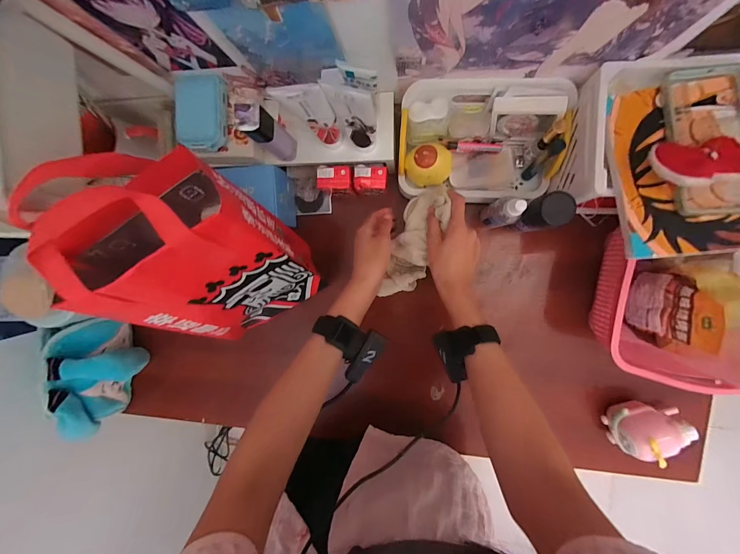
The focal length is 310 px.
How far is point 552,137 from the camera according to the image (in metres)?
0.43

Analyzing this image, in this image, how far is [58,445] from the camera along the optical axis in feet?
2.07

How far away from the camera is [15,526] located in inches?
22.24

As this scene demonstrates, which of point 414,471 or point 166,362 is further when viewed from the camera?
point 166,362

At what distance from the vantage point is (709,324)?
369 millimetres

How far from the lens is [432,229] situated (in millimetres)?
449

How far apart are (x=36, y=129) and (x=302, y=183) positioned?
1.058 feet

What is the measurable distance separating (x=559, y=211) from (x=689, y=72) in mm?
201

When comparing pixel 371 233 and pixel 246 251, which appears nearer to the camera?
pixel 246 251

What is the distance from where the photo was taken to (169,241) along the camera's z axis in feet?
0.91

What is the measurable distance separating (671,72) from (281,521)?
71.7cm

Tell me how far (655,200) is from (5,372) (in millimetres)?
986

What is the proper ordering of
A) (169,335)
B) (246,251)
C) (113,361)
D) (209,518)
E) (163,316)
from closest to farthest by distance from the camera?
1. (209,518)
2. (246,251)
3. (163,316)
4. (113,361)
5. (169,335)

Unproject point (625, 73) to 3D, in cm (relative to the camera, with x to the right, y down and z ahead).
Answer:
(29.2, -23.3, 35.9)

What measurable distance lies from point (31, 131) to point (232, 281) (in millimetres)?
217

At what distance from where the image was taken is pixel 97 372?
56.0 cm

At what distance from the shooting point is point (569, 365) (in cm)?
64.8

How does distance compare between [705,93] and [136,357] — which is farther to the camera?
[136,357]

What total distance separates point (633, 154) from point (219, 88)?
1.690 ft

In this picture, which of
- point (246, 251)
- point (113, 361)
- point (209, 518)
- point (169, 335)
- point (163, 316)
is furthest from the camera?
point (169, 335)

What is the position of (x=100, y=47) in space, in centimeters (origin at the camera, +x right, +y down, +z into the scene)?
(-28.9, -24.7, 33.8)

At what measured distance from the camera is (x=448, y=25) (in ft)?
1.01

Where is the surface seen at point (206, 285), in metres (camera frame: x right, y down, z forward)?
(-0.187, 0.010, 0.360)
